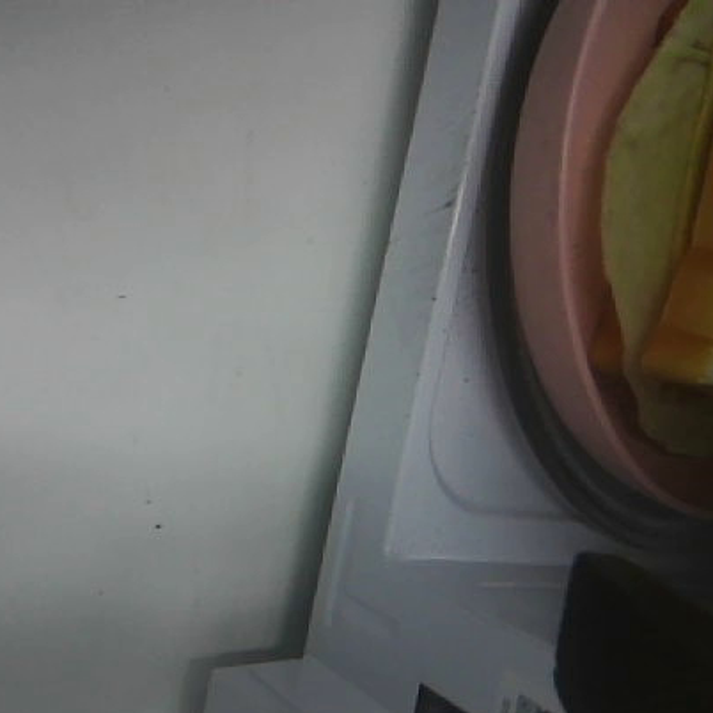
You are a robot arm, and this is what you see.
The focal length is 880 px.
Operator: Compared with the jaws, is the plate seen at 563,265 on the left or the right?
Robot: Right.
Operator: Do you need to move left to be aligned with the sandwich seen at 712,265? Yes or no?
Robot: No.
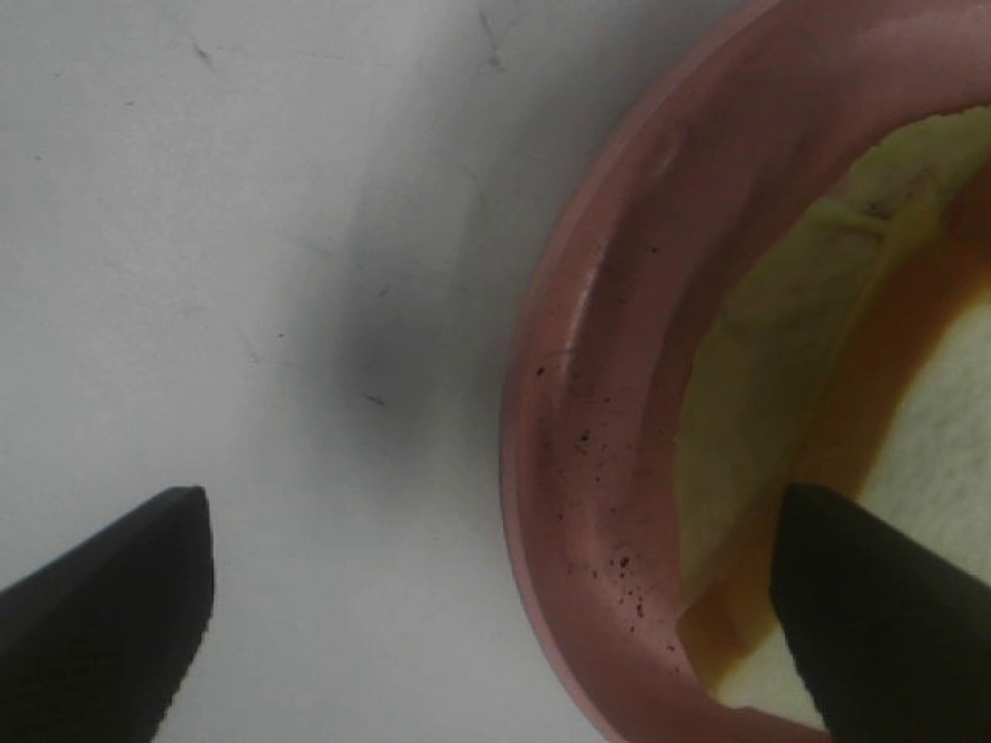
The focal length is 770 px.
Operator: Compared with the jaws, is the sandwich seen at 886,406 on the left or the right?
Robot: Right.
